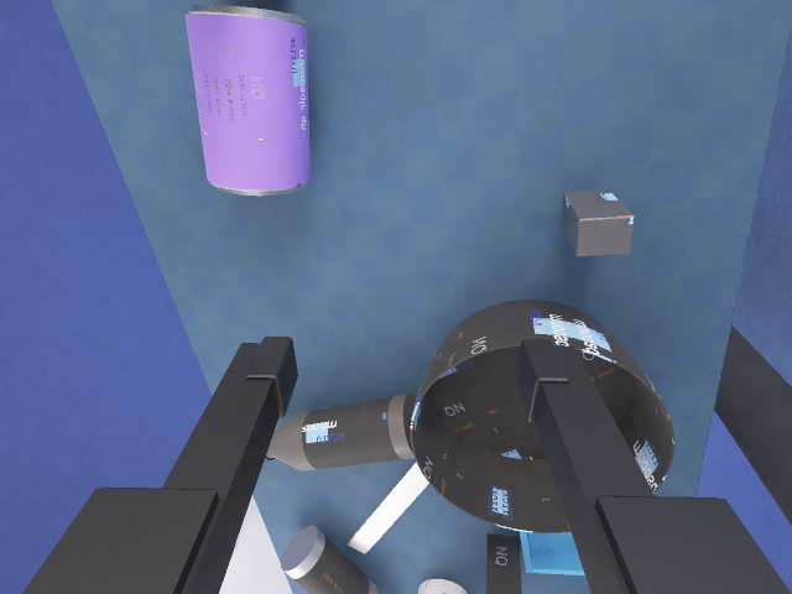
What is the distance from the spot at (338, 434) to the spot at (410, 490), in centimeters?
14.1
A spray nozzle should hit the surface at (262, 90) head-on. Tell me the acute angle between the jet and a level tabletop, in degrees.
54
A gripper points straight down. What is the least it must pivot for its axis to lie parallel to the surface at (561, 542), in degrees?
88
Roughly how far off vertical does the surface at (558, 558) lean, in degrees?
0
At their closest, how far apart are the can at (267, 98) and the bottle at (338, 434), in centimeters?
21.0
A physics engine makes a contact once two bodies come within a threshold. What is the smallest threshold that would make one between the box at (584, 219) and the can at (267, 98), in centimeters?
18.8
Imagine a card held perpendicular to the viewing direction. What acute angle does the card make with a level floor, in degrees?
29
